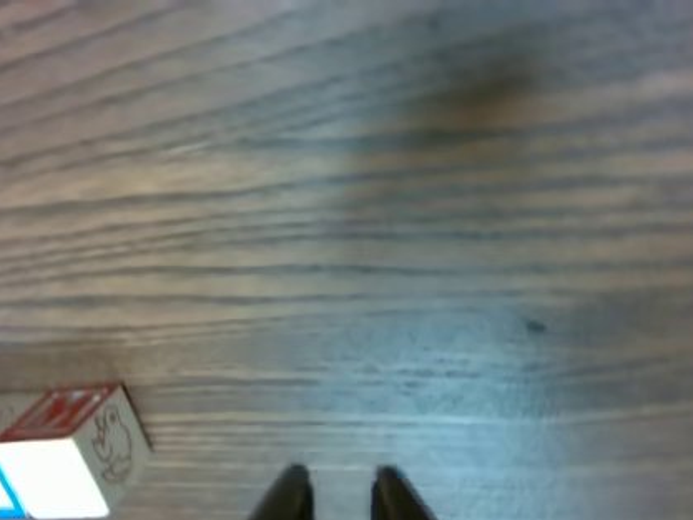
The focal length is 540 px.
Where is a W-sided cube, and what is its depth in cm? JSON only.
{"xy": [39, 456], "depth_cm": 16.2}
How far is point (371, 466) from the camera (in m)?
0.18
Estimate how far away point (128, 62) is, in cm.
13.7
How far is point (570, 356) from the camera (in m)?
0.15
